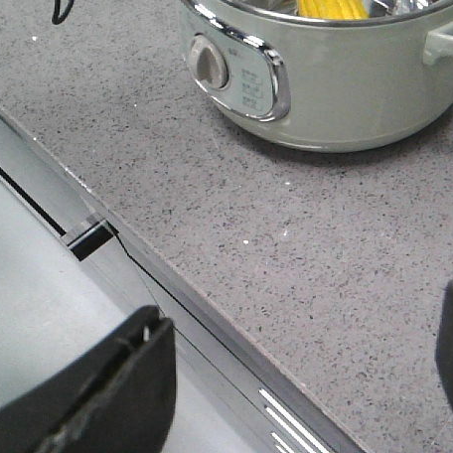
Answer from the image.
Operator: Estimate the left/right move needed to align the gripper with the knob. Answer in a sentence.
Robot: My estimate is 6.5 cm left.
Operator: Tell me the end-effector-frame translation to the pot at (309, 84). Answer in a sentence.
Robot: It's 0.6 cm right, 3.0 cm up and 23.6 cm forward.
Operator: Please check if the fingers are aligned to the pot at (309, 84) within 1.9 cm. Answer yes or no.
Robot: No.
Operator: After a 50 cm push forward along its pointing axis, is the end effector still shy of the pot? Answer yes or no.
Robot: No.
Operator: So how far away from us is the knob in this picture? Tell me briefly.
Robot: Roughly 34.6 cm.
